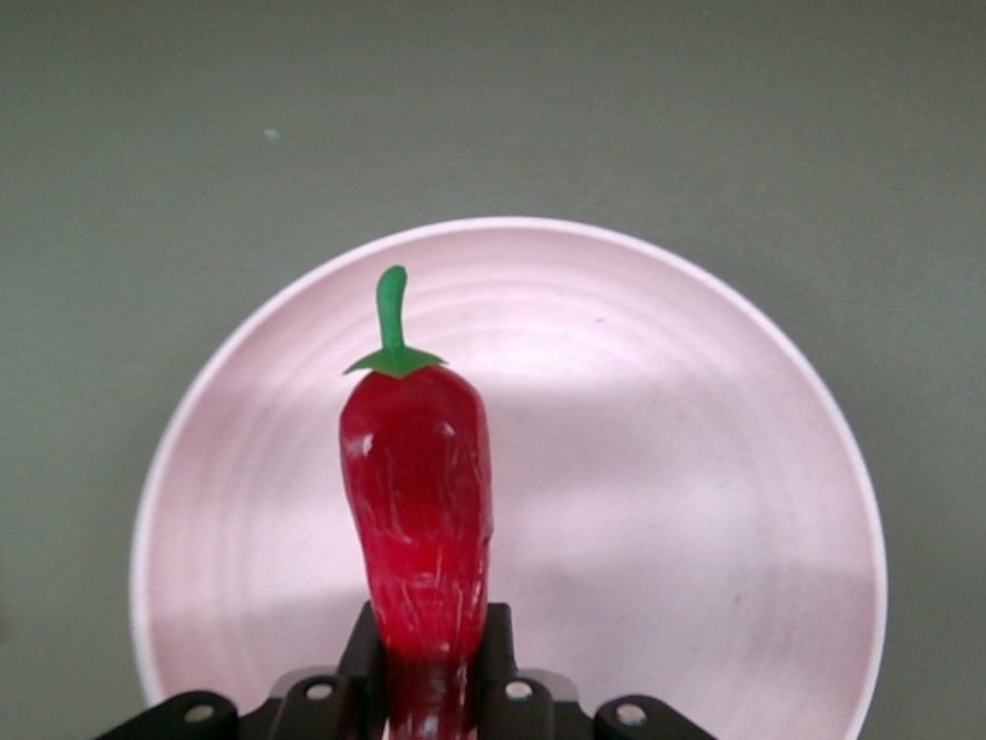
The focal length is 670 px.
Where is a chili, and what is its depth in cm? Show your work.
Position in the image: (416, 506)
Edges: (358, 533), (491, 528)
Size in the image = √((491 - 358)² + (533 - 528)²) = 133 px
Actual size ≈ 2.6 cm
Distance = focal length × actual size / size in the image = 670 × 2.6 / 133 = 13.1 cm
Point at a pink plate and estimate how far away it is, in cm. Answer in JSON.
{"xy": [694, 489], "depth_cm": 19.0}
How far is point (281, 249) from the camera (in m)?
0.198
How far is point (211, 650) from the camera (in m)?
0.185
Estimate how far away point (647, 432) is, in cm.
19.0
